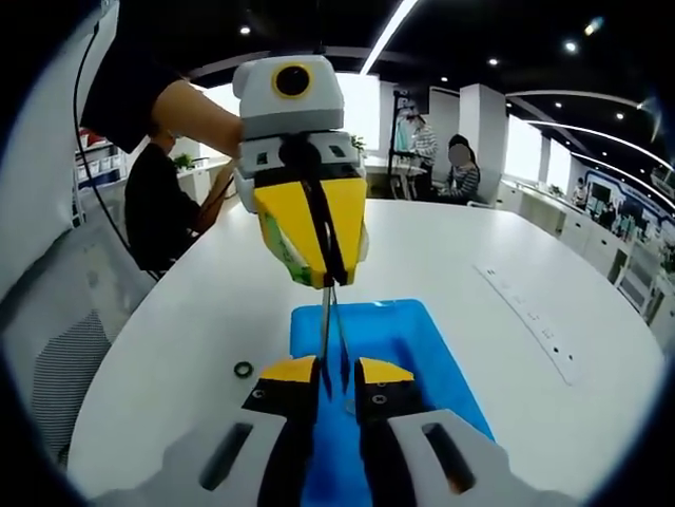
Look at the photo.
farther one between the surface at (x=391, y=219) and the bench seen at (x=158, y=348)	surface at (x=391, y=219)
